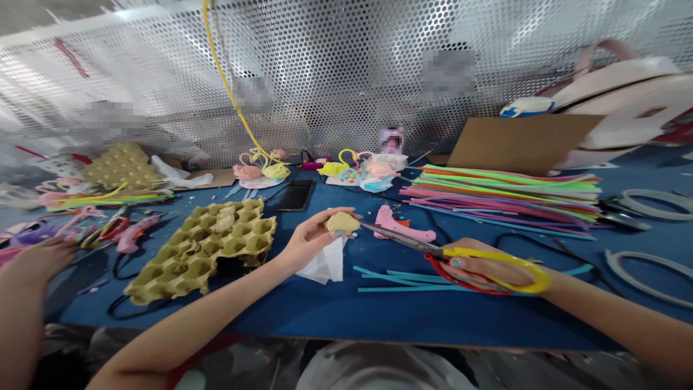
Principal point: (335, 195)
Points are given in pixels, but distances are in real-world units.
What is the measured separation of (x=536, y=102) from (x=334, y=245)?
55.8cm

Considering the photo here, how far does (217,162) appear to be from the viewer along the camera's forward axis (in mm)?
688

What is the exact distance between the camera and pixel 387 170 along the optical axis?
475mm

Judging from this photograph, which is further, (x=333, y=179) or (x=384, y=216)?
(x=333, y=179)

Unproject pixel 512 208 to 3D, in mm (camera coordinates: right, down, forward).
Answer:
(367, 35, 352)

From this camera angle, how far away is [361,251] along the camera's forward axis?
0.324 meters

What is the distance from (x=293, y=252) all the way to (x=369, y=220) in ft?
0.694

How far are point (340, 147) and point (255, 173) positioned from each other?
312 mm

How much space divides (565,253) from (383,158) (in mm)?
455

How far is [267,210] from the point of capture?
470 millimetres

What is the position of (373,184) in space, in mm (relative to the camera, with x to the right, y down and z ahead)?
(97, -36, 428)

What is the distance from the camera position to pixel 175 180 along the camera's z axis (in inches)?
23.65

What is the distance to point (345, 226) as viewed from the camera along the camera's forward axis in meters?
0.234

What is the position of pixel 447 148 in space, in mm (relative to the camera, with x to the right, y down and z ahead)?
(379, -211, 572)

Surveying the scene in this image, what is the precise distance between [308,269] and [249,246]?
130 mm

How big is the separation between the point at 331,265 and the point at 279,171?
402mm

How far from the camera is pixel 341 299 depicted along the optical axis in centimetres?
26.0

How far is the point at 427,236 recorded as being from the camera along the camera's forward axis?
31.3cm

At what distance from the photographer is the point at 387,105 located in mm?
474
